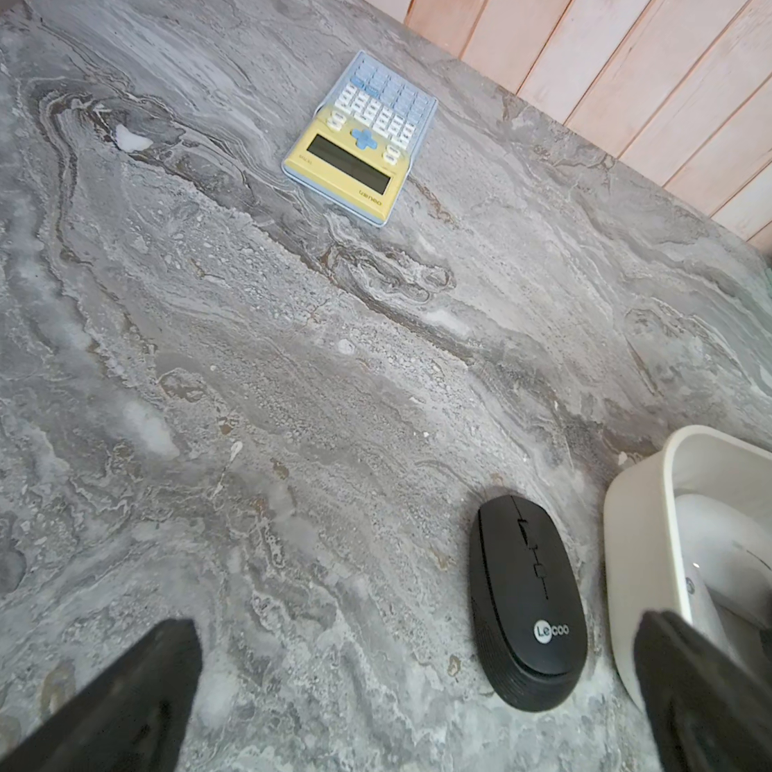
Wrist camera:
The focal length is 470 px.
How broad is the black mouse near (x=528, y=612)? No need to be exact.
about 6 centimeters
